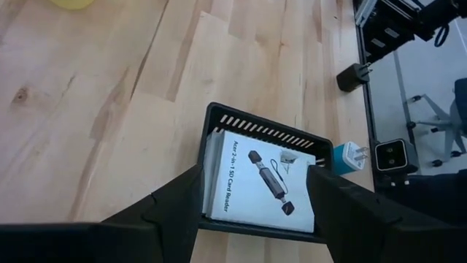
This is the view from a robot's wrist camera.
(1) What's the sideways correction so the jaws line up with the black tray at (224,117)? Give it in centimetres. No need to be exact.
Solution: It comes to 2 cm left.
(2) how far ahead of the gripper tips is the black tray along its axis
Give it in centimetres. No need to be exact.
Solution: 13 cm forward.
